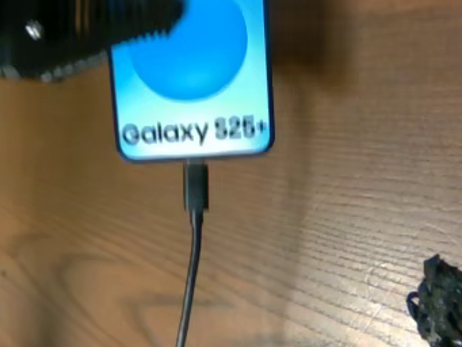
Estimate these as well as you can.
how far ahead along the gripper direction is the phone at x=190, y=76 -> ~5.1in
